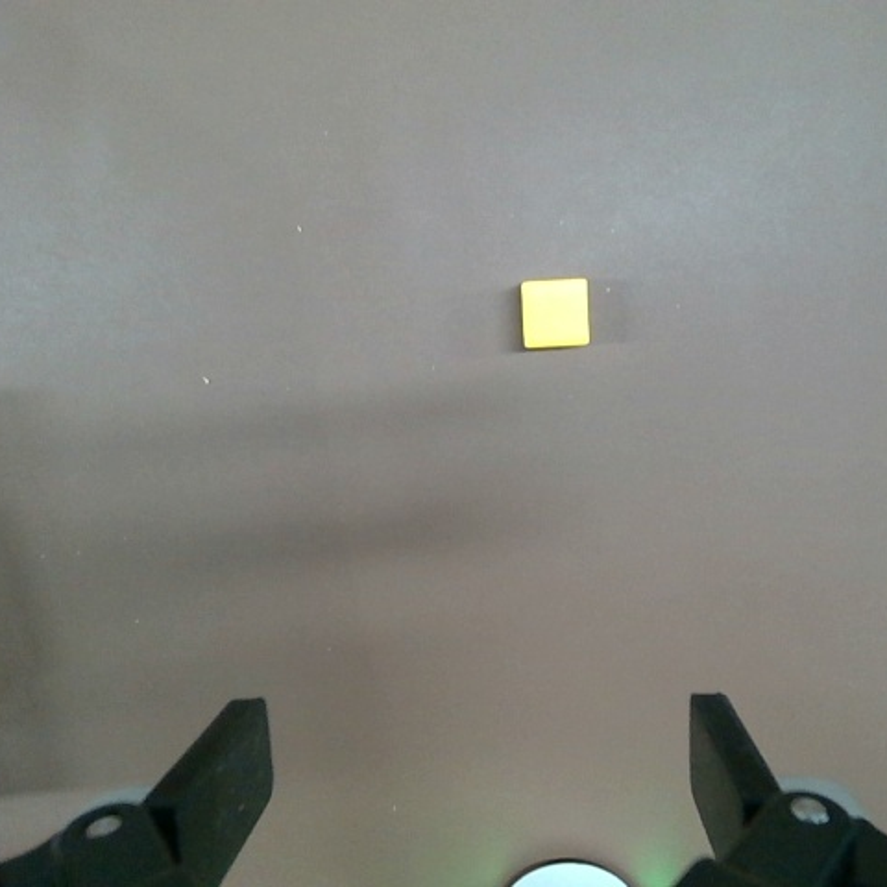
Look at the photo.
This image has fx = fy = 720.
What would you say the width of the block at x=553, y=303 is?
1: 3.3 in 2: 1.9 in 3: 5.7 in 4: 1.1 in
2
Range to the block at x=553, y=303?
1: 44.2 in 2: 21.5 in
2
